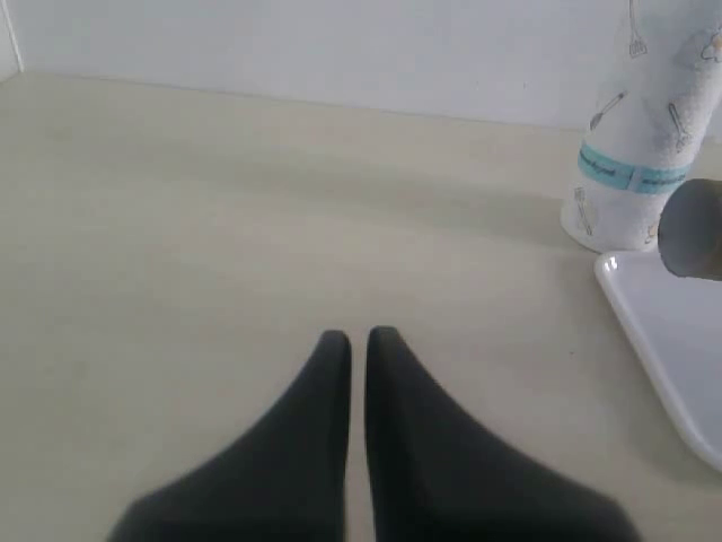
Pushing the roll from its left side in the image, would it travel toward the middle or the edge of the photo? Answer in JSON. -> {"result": "the edge"}
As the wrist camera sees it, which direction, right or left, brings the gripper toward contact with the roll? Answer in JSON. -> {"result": "right"}
